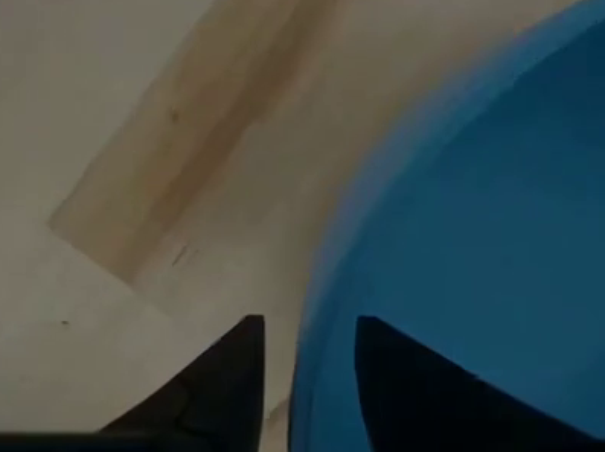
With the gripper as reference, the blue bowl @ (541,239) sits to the right.
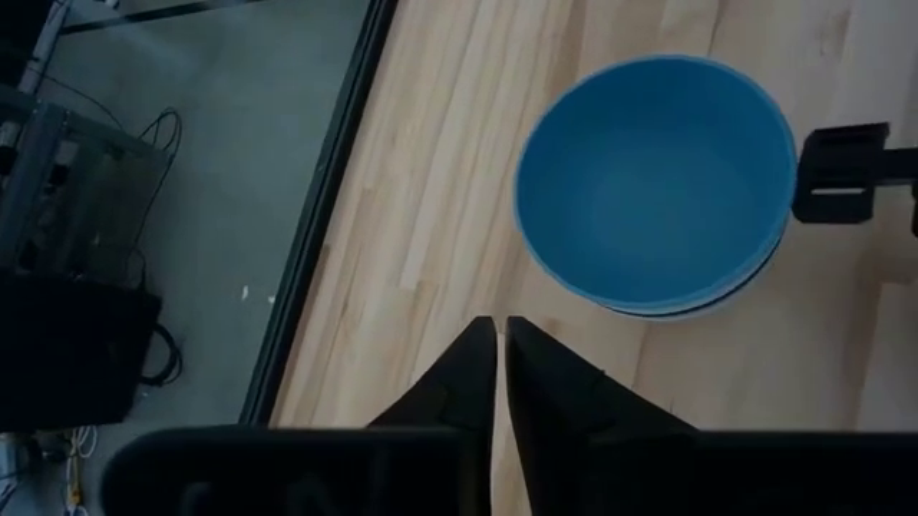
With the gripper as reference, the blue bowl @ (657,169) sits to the right.
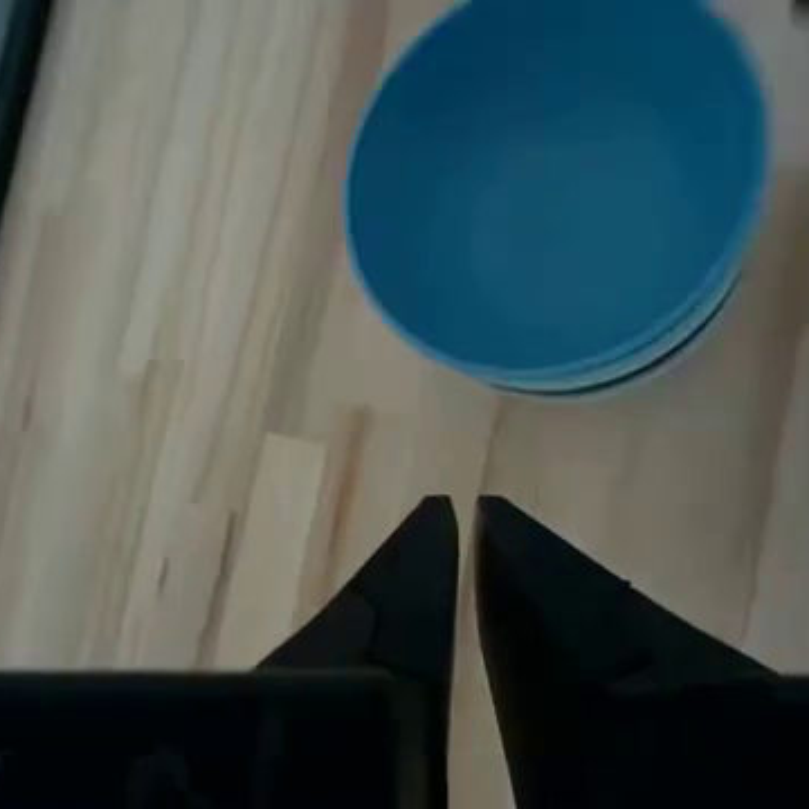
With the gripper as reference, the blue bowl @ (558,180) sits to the right.
